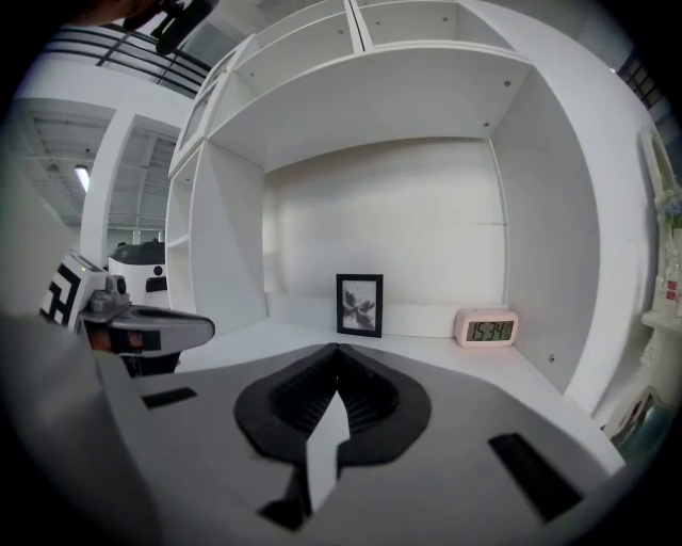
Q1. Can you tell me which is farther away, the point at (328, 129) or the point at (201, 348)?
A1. Probably the point at (328, 129).

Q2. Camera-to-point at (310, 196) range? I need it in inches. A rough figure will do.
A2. 20 in, roughly.

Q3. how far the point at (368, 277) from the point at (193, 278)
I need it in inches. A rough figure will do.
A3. Straight line: 16 in.

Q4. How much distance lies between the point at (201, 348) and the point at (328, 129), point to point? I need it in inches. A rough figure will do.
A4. Looks like 23 in.

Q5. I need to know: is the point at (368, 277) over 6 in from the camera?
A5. yes

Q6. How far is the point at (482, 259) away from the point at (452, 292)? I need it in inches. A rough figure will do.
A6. 4 in or so.

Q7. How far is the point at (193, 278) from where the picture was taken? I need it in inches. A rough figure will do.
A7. 11 in, roughly.

